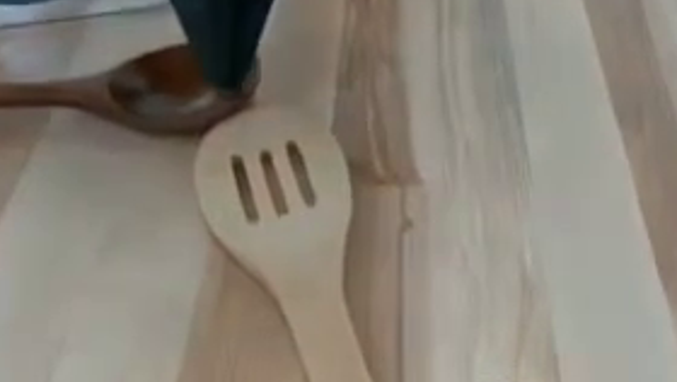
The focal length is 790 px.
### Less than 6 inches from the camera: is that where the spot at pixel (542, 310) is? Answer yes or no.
No

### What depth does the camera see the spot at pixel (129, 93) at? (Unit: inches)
About 14.8 inches

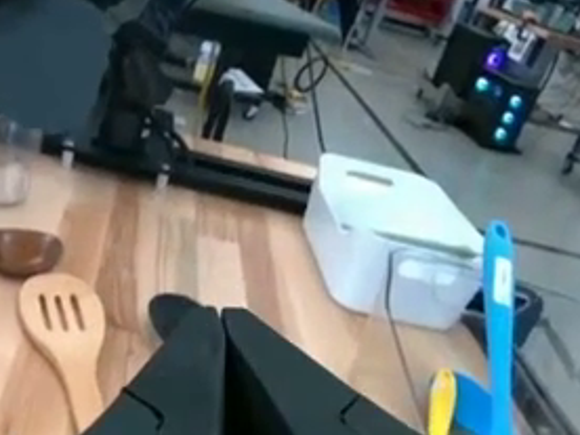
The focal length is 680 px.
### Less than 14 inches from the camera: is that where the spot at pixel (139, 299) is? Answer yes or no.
No

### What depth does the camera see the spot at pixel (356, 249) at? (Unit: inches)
About 24.9 inches

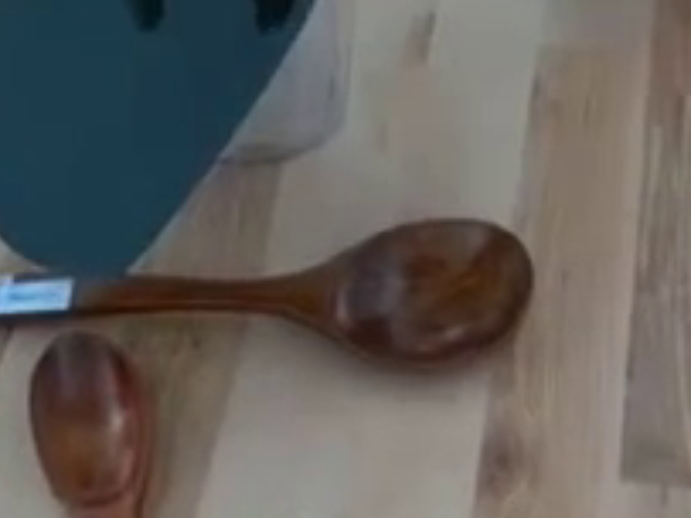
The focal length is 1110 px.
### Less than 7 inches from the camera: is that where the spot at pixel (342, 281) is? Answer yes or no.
No

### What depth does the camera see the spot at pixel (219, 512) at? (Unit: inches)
About 13.9 inches

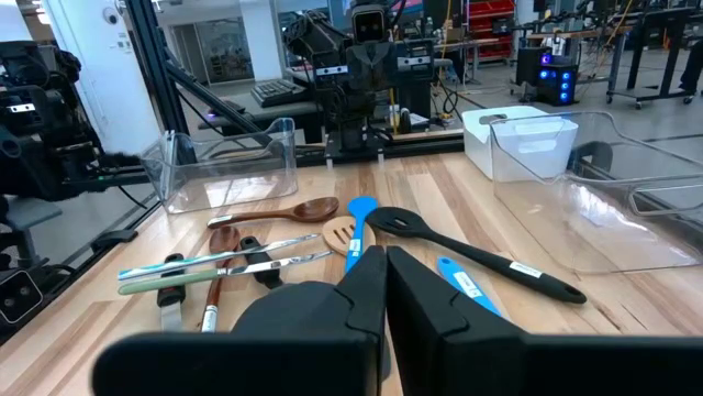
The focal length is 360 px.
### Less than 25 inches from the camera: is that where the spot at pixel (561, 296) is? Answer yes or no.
Yes

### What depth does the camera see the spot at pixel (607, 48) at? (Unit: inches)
About 181.0 inches

